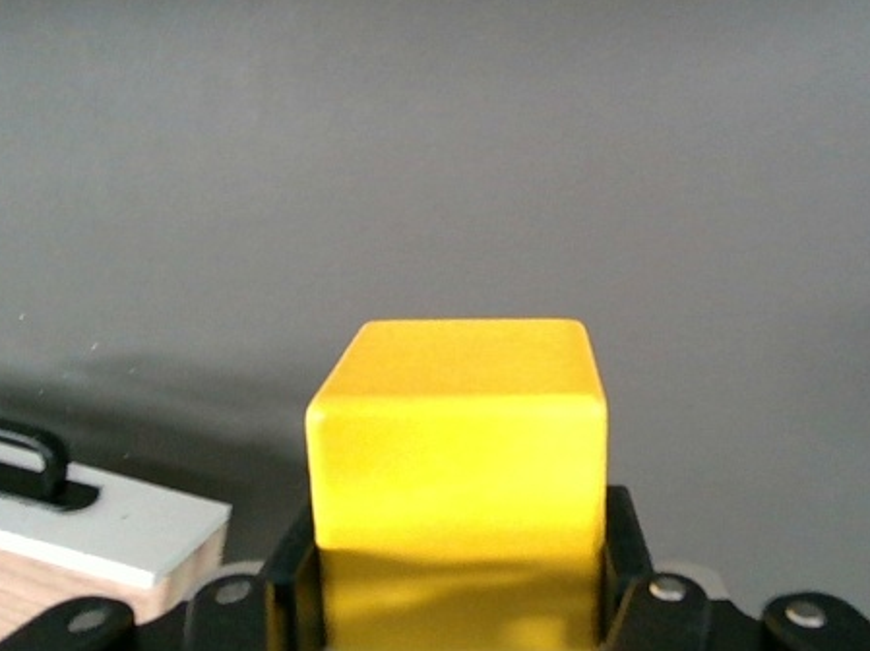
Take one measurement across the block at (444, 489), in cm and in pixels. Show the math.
Physical span ≈ 5.0 cm
Opposite edges: (310, 489), (605, 489)
Span in the image = 605 − 310 = 295 px
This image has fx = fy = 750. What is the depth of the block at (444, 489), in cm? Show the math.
Depth = focal length × physical span ÷ span in the image = 750 × 5.0 ÷ 295 = 12.7 cm
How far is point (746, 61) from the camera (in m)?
0.473
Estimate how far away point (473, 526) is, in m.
0.127
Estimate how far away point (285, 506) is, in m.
0.557
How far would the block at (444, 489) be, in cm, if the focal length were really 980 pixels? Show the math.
Depth = focal length × physical span ÷ span in the image = 980 × 5.0 ÷ 295 = 16.6 cm
